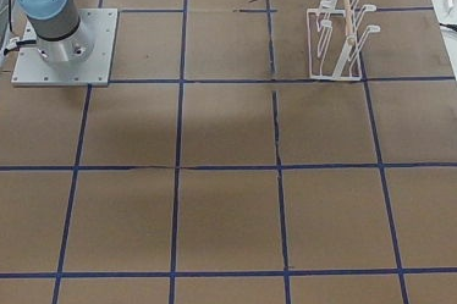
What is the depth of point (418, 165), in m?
1.056
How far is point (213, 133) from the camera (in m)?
1.106
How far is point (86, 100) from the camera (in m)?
1.155
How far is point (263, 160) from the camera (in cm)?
107.1
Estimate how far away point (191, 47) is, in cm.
123.9
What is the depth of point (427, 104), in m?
1.141
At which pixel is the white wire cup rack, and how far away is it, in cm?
(335, 40), 123.4 cm
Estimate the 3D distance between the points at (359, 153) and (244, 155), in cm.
27.4
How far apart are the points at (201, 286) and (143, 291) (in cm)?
11.9
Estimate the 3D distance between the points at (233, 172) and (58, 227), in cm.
41.0
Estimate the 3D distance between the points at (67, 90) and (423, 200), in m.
0.905
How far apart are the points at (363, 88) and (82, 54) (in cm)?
73.9
